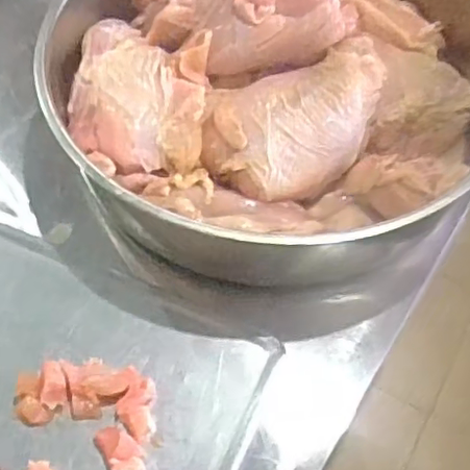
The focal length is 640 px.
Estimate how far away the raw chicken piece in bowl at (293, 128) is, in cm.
50.6
